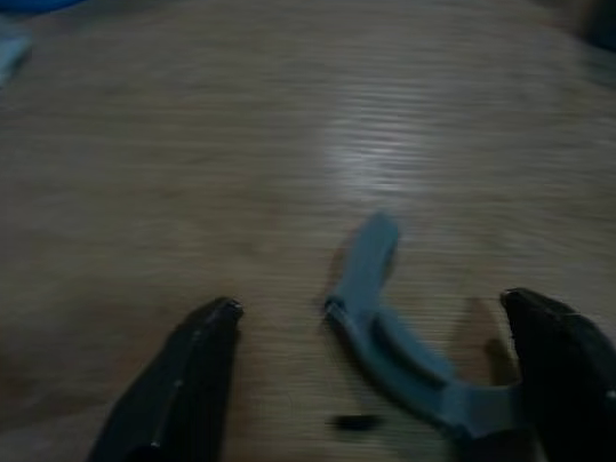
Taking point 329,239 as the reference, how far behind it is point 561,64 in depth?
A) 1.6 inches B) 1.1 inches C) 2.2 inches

A

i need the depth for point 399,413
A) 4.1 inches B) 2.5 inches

A

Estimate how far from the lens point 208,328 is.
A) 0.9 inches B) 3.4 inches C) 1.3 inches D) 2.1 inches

B

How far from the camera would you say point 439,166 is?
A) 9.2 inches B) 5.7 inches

B

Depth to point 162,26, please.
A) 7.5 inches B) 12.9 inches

A

